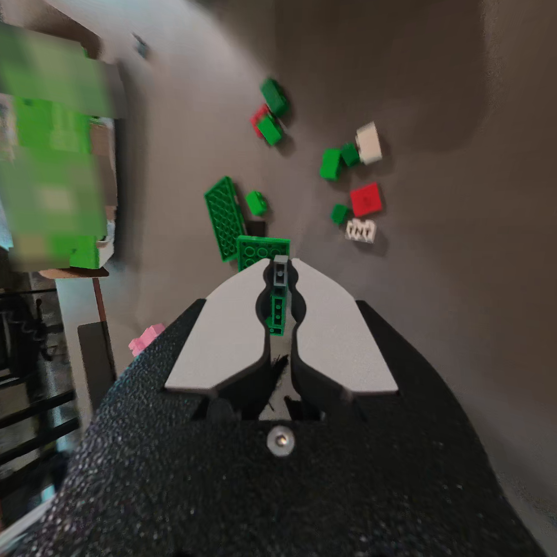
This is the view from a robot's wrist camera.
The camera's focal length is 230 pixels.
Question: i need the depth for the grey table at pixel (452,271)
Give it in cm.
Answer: around 12.8 cm

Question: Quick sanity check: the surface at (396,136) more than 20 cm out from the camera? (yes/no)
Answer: no

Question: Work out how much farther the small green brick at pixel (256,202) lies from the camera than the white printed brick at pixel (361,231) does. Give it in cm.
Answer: around 3.7 cm

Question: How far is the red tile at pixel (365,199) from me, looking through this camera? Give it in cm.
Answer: around 14.4 cm

